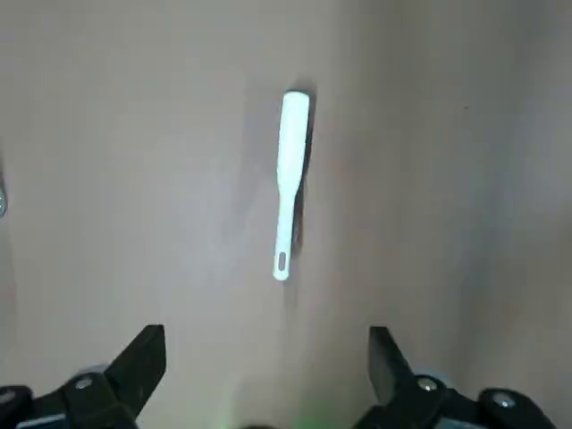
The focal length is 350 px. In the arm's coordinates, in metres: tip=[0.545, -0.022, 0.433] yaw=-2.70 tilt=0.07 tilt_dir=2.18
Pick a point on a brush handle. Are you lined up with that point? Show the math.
Brush handle: pixel (282, 250)
Spot straight below the gripper: (283, 204)
Error right in the image ~ -0.002 m
Error up in the image ~ -0.068 m
Image right, in the arm's axes = (cos(yaw), sin(yaw)) = (cos(-2.70), sin(-2.70)) = (-0.904, -0.427)
Image up, in the arm's axes = (-sin(yaw), cos(yaw)) = (0.427, -0.904)
Move = error right * image right + error up * image up = -0.002 * (-0.904, -0.427) + (-0.068) * (0.427, -0.904) = (-0.027, 0.062) m
Target = tip + move = (0.545, -0.022) + (-0.027, 0.062) = (0.518, 0.040) m
Distance to move = sqrt((-0.027)**2 + 0.062**2) = 0.068 m
Lined up (within 0.02 m)? 0.068 >= 0.02, so no
